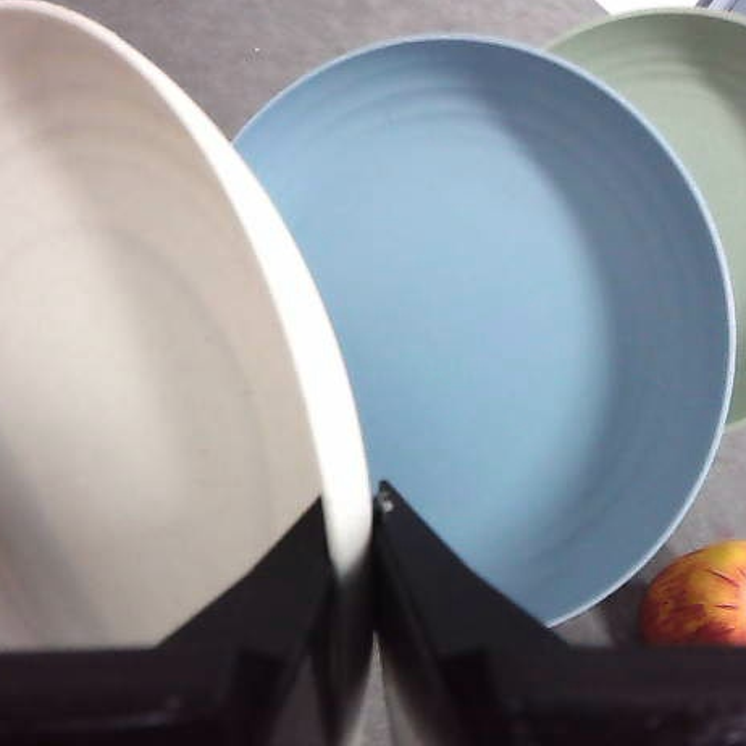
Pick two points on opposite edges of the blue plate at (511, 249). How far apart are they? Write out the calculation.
True span: about 18.6 cm
Opposite edges: (414, 39), (632, 572)
Apparent span = sqrt((632 - 414)^2 + (572 - 39)^2) = 576 px
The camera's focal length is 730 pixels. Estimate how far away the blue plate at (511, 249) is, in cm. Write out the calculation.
Distance = focal length * true span / apparent span = 730 * 18.6 / 576 = 23.6 cm
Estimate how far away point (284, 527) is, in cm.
15.4
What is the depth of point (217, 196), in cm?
14.4
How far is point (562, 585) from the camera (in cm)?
23.1
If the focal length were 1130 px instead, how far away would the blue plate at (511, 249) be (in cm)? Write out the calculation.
Distance = focal length * true span / apparent span = 1130 * 18.6 / 576 = 36.5 cm
